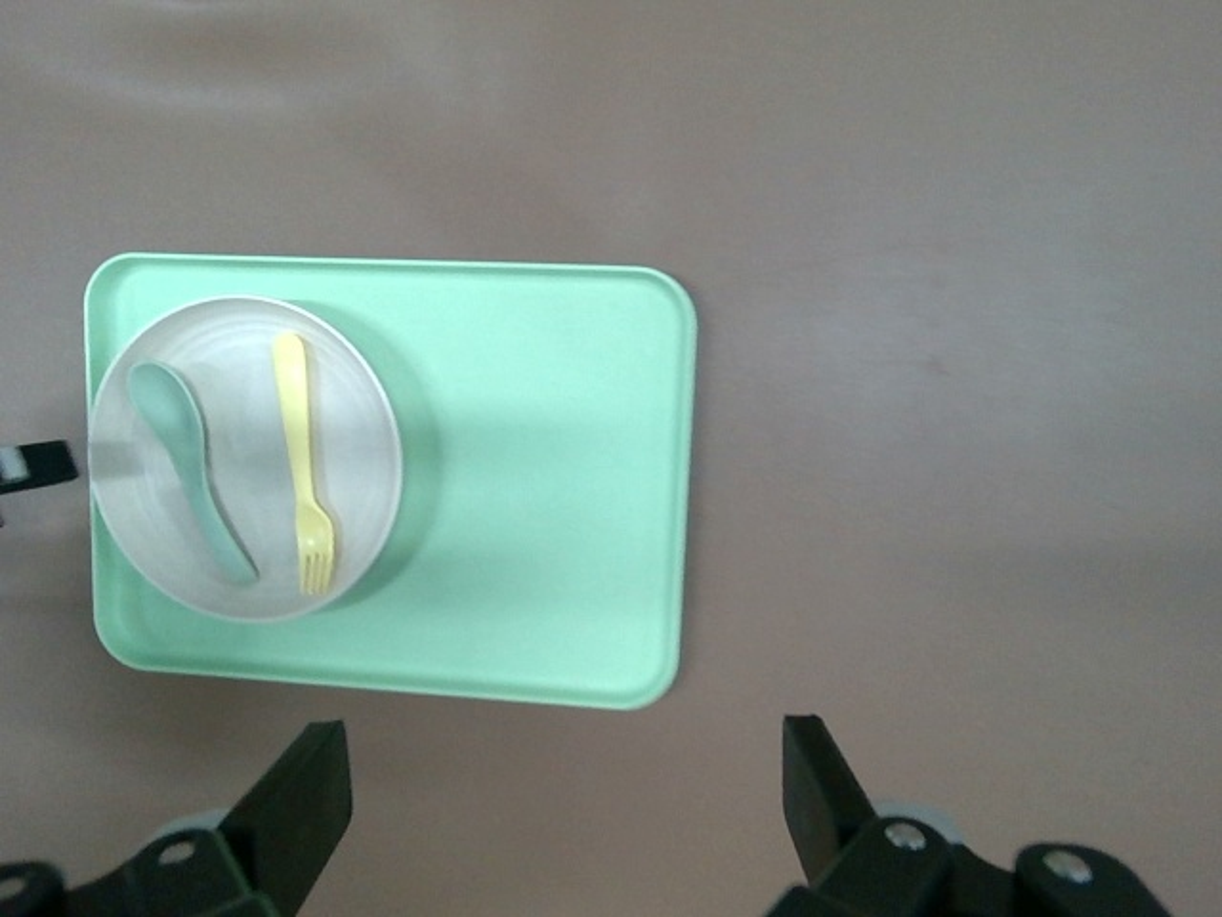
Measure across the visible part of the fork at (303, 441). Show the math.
True size ≈ 16.1 cm
Edge pixels: (290, 332), (321, 592)
Size in pixels = √((321 − 290)² + (592 − 332)²) = 262 px
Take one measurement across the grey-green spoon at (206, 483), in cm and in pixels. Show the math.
True size ≈ 14.8 cm
Edge pixels: (143, 363), (257, 579)
Size in pixels = √((257 − 143)² + (579 − 363)²) = 244 px
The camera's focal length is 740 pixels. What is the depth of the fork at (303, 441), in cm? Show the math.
Distance from the camera = focal length × true size ÷ size in pixels = 740 × 16.1 ÷ 262 = 45.5 cm
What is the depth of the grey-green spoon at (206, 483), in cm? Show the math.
Distance from the camera = focal length × true size ÷ size in pixels = 740 × 14.8 ÷ 244 = 44.9 cm
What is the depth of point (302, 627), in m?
0.477
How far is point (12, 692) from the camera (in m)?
0.502
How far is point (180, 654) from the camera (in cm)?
48.6
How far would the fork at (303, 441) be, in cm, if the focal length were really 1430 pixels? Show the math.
Distance from the camera = focal length × true size ÷ size in pixels = 1430 × 16.1 ÷ 262 = 87.9 cm
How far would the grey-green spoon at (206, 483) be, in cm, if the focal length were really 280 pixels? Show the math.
Distance from the camera = focal length × true size ÷ size in pixels = 280 × 14.8 ÷ 244 = 17.0 cm
